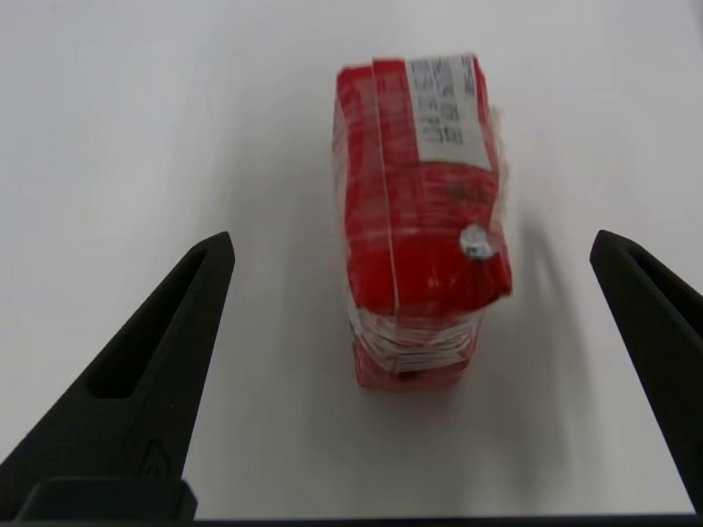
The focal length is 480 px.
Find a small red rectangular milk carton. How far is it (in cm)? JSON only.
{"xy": [420, 172], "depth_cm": 7.5}
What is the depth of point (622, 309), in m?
0.110
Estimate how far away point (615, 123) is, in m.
0.187
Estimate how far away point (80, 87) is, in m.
0.197
